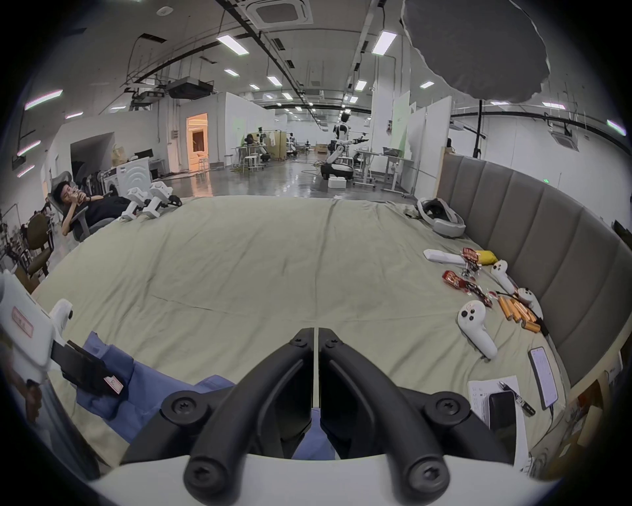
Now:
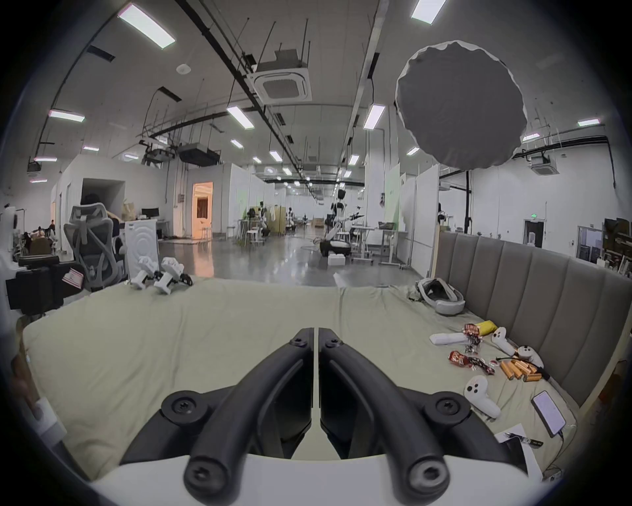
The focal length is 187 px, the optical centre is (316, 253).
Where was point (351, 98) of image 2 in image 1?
[358, 23]
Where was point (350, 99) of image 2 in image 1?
[357, 25]
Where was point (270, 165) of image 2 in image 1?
[269, 91]
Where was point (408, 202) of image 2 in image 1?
[416, 131]
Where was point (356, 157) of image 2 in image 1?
[364, 83]
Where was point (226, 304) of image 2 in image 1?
[212, 216]
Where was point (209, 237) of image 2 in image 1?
[206, 168]
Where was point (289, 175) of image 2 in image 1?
[290, 100]
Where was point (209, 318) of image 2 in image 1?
[193, 229]
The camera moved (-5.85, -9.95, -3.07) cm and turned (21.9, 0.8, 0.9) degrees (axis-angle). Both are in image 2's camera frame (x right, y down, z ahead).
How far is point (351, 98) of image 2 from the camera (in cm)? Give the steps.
In image 1: (358, 23)
Lens distortion: too large to triangulate
Depth ~ 442.0 cm
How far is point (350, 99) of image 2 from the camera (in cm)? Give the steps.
In image 1: (357, 25)
Lens distortion: too large to triangulate
Depth ~ 453.0 cm
